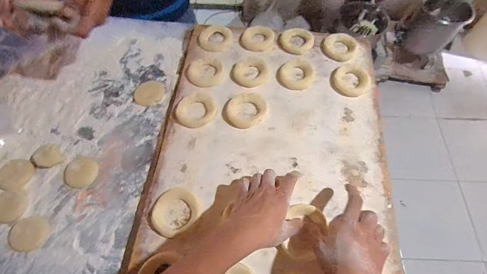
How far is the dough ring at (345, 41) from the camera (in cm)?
58.2
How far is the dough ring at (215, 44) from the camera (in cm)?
59.1
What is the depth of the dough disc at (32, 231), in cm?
43.5
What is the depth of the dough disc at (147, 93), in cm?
56.8
